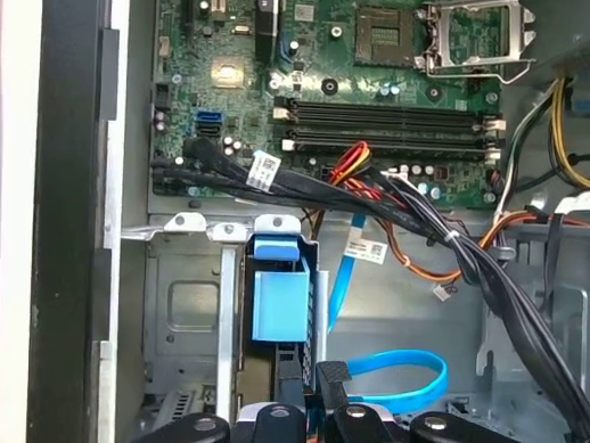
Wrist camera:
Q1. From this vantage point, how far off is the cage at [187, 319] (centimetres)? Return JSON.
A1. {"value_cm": 32}

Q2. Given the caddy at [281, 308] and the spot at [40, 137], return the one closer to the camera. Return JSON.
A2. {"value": "spot at [40, 137]"}

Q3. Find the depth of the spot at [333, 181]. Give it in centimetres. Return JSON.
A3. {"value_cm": 26}

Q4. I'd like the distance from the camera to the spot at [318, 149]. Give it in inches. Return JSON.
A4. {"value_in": 12}

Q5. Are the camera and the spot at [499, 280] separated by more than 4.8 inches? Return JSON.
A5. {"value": true}

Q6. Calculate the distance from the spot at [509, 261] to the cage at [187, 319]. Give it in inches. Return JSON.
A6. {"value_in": 9}

